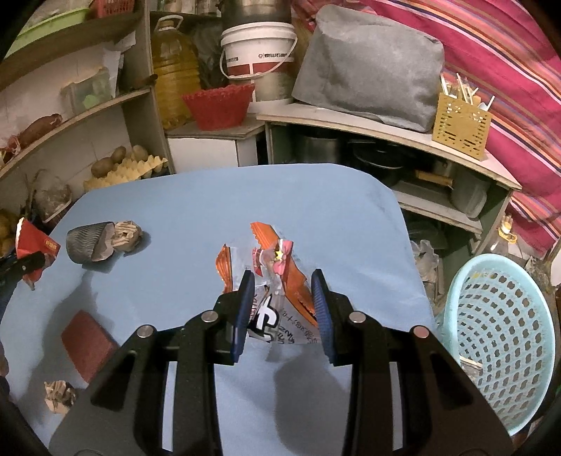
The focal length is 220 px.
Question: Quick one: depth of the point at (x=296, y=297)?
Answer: About 117 mm.

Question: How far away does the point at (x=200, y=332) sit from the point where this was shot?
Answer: About 65 mm.

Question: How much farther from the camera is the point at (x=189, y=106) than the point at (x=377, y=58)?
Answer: About 147 mm.

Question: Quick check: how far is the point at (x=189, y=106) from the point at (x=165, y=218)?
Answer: About 431 mm.

